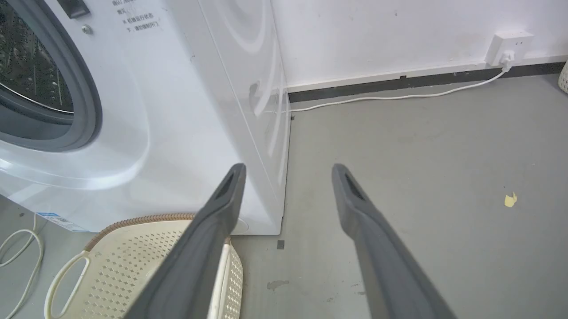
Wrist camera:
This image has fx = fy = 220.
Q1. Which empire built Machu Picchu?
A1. The Inca Empire

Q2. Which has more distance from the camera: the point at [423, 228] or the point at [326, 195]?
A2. The point at [326, 195].

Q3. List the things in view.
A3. Washing machine, basket, gripper fingers, wall socket, plug, white cord

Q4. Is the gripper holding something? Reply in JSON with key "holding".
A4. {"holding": false}

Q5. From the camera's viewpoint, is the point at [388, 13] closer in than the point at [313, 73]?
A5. Yes.

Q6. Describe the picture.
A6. A gripper's two dark fingers point toward a grey floor, with a white front-loading washing machine and a cream plastic basket on the left and a white cord plugged in at the wall.

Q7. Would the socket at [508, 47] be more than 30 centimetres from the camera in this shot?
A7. Yes.

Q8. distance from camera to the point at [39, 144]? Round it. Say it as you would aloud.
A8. Thirty-four centimetres.

